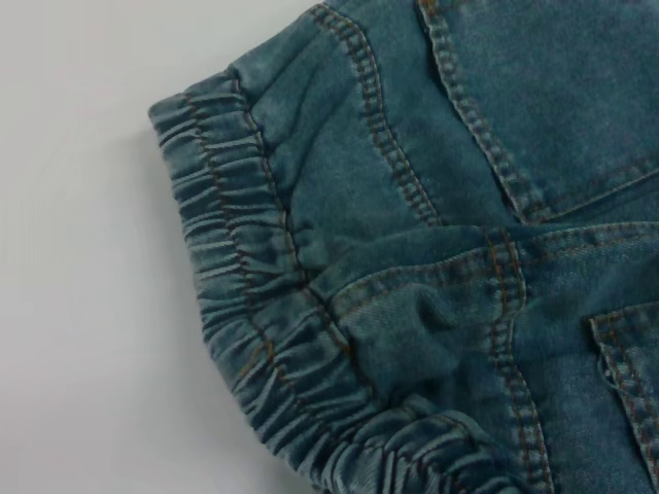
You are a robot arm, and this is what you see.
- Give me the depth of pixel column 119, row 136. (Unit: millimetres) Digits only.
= 290
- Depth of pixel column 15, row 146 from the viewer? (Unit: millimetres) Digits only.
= 291
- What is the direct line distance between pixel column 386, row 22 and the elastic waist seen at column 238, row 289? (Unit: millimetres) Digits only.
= 135
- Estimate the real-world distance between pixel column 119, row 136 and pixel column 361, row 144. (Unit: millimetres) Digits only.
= 112
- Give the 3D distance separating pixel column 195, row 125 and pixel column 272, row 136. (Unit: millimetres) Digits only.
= 32
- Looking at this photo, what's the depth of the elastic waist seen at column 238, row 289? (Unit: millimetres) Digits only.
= 253
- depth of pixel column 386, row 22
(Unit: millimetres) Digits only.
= 279
